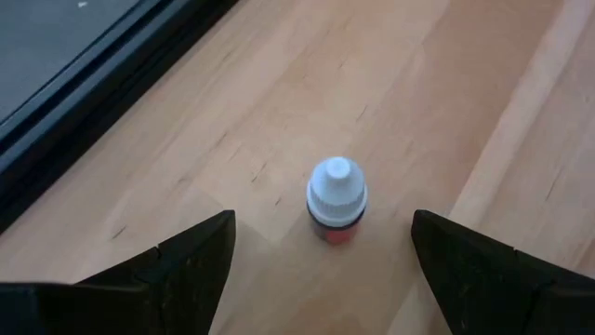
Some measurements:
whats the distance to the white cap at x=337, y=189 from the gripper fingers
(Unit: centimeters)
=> about 3.7 centimeters
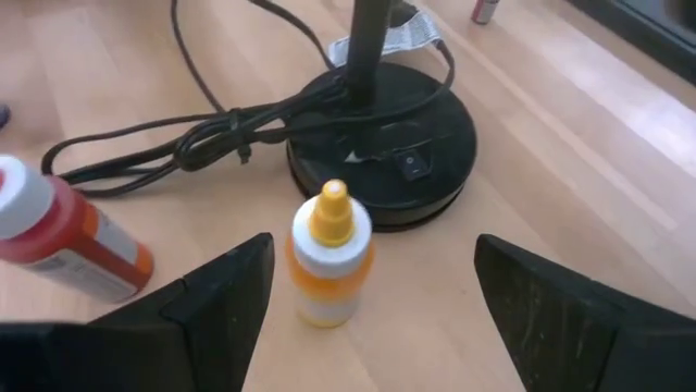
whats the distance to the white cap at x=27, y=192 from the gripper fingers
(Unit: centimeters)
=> about 12.4 centimeters
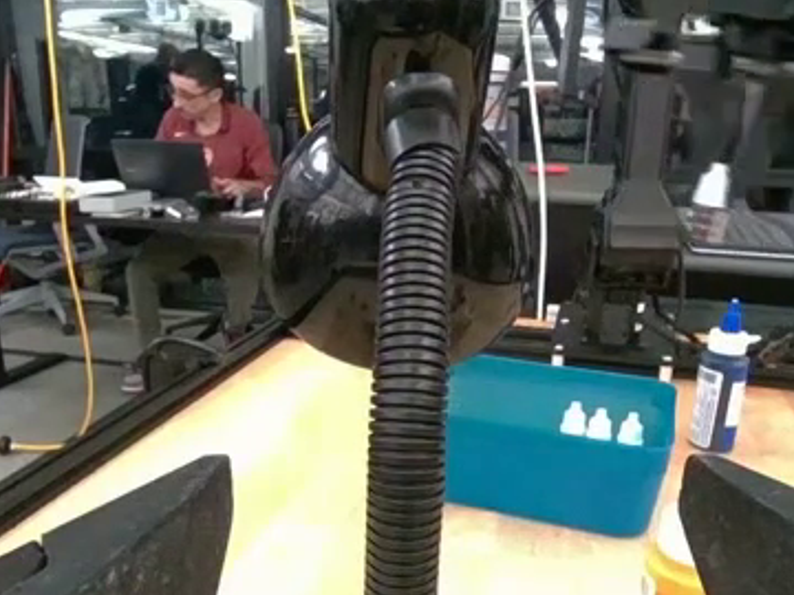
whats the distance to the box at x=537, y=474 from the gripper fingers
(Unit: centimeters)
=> about 35.3 centimeters
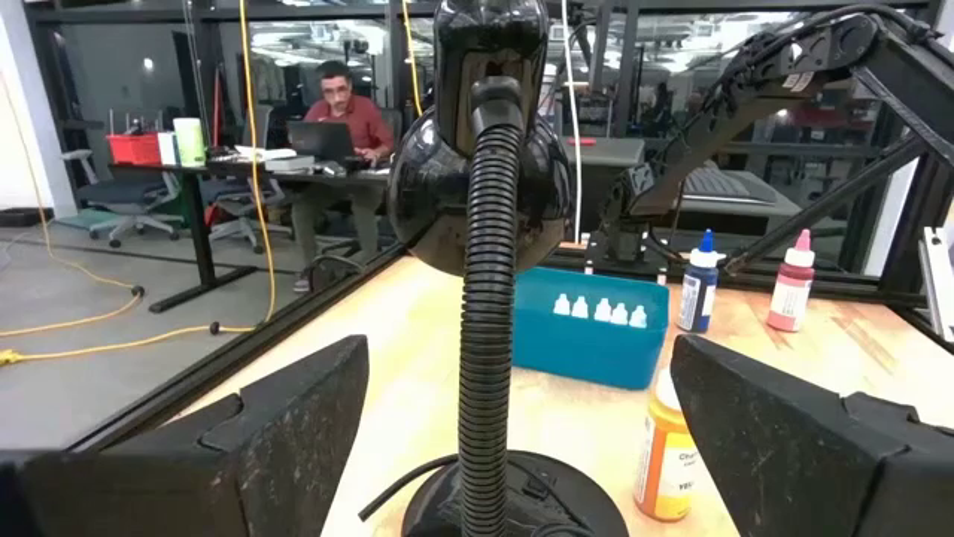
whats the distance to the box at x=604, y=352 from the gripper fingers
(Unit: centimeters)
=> about 35.1 centimeters
